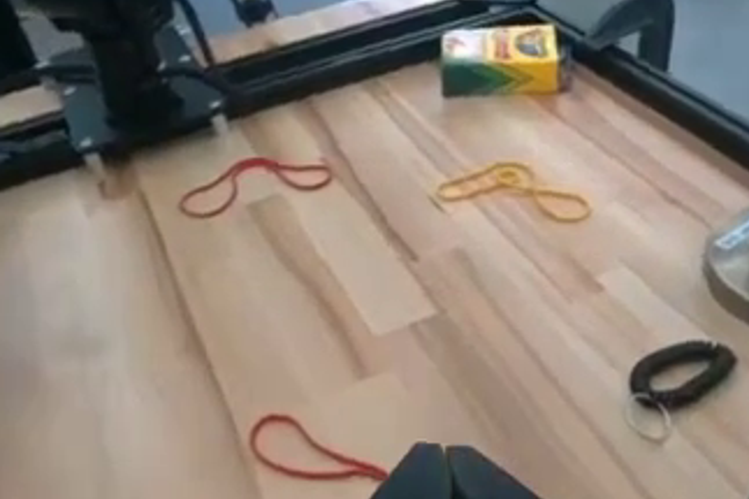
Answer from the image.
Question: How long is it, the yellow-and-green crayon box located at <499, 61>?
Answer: 10.0 cm.

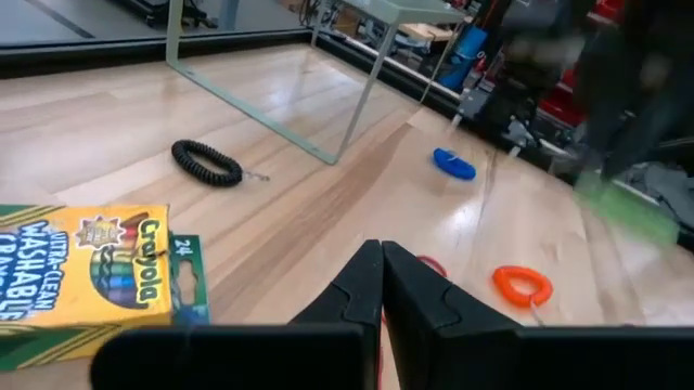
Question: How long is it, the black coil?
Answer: 6.1 cm.

